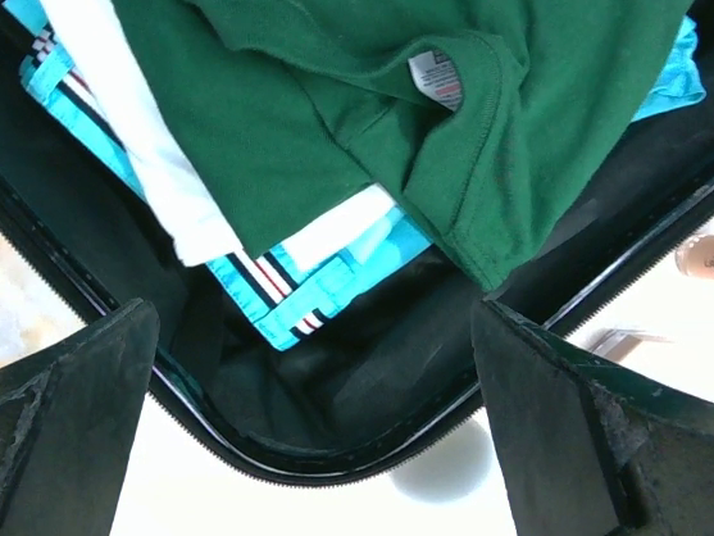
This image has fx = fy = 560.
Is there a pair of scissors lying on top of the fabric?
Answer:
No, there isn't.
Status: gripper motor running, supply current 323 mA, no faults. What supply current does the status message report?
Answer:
The reported supply current is 323 mA.
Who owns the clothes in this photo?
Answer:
The photo can't show who owns them.
What's the approach distance from the fingertips to the white garment at column 131, row 123? I need it in metres. Use a full sentence.
Answer:
Ignoring sideways offset, the white garment at column 131, row 123 is ahead of the fingertips along the approach axis by 0.118m.
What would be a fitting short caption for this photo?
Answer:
Packing clothes, seen from a gripper
State the lateral offset of the white garment at column 131, row 123 with respect to the gripper tips. I need it in metres. Use a full sentence.
Answer:
The left/right displacement of the white garment at column 131, row 123 relative to the tool tip is 0.081m to the left.
